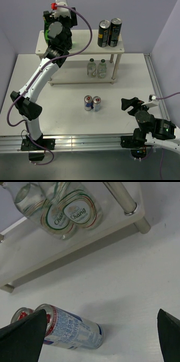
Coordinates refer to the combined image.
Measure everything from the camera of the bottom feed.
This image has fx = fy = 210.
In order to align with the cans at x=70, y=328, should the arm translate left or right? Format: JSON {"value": "left"}
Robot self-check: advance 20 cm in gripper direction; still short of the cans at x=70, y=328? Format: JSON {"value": false}
